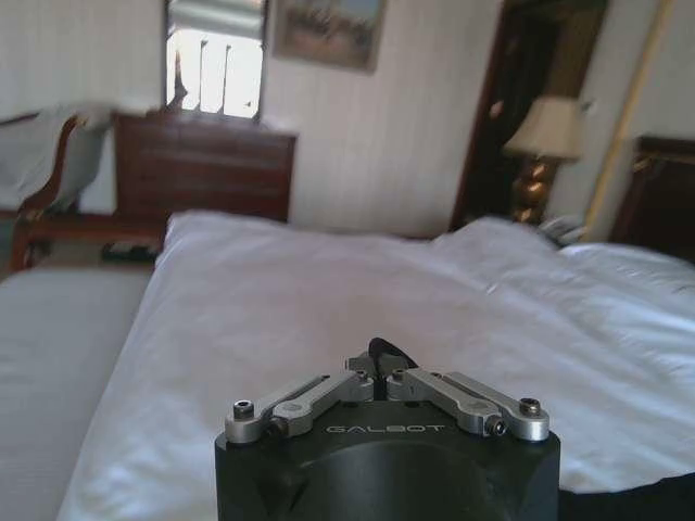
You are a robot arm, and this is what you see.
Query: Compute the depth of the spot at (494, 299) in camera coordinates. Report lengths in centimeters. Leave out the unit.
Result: 124.8
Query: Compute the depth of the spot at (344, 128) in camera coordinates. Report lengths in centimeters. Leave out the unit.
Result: 330.9
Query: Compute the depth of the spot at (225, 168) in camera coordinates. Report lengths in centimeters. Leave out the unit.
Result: 279.1
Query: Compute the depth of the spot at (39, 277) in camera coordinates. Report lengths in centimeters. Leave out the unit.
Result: 129.5
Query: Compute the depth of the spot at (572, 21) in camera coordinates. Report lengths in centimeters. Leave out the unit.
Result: 250.2
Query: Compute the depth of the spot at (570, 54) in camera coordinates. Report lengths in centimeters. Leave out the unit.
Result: 251.3
